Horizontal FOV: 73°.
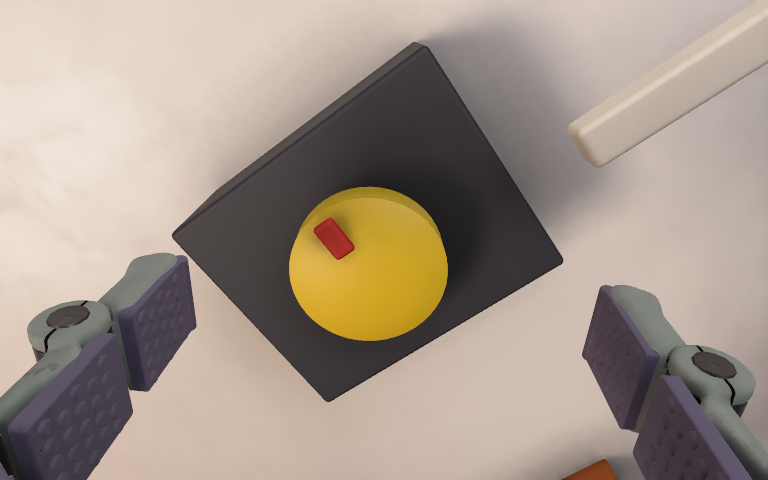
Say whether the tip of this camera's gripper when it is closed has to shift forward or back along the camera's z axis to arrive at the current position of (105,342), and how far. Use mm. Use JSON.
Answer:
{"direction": "back", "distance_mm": 37}

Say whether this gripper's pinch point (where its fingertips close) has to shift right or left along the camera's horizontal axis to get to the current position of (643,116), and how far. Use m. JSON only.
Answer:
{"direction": "right", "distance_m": 0.073}

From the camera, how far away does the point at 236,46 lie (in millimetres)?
229

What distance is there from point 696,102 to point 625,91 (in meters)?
0.019

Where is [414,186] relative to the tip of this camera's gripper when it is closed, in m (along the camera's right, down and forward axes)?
(0.010, -0.037, 0.053)

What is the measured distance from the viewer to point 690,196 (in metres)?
0.257

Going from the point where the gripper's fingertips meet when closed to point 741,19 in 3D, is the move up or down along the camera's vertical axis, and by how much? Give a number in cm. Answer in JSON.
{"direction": "up", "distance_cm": 7.8}

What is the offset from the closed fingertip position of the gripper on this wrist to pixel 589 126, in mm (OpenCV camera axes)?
(58, -50, 10)

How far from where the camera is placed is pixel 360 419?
30.9cm

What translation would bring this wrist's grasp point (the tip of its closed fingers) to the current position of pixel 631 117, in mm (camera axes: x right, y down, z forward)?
(69, -52, 8)

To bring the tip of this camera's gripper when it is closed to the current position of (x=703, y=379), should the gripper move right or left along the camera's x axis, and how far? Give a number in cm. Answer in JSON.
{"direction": "right", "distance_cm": 6.0}

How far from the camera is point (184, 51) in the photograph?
230 millimetres

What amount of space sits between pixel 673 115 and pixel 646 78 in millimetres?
13

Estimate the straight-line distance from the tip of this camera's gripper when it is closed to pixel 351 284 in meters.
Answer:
0.041

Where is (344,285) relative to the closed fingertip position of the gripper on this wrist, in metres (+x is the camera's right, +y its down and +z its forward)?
(-0.015, -0.001, 0.039)

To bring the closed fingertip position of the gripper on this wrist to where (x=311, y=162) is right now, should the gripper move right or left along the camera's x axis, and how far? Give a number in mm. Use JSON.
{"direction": "left", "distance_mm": 28}

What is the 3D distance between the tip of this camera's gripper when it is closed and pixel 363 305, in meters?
0.044

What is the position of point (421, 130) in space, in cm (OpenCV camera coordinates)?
(1.3, -3.9, 18.4)

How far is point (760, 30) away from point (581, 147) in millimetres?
53

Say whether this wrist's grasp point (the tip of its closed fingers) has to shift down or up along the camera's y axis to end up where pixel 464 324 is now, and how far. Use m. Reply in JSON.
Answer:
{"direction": "down", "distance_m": 0.029}
